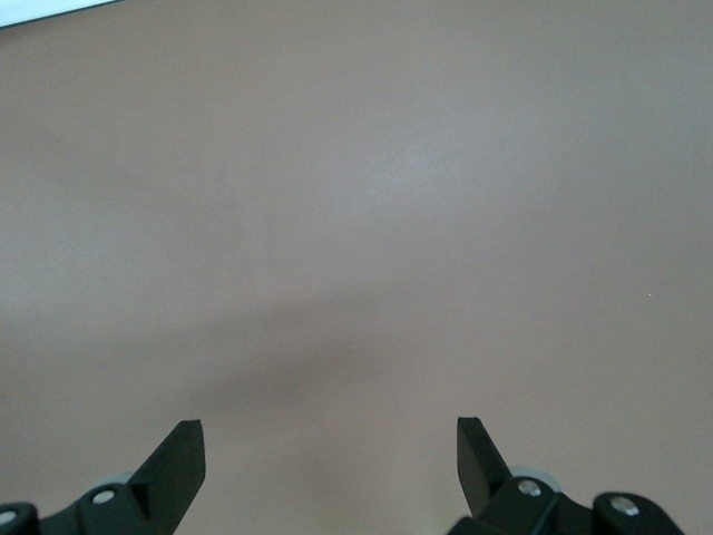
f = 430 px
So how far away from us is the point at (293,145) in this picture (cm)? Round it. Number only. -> 63
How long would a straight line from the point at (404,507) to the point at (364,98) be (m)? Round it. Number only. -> 0.63
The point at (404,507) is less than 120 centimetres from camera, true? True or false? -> True
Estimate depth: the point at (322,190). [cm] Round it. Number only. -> 64
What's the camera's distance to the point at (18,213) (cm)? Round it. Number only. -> 65
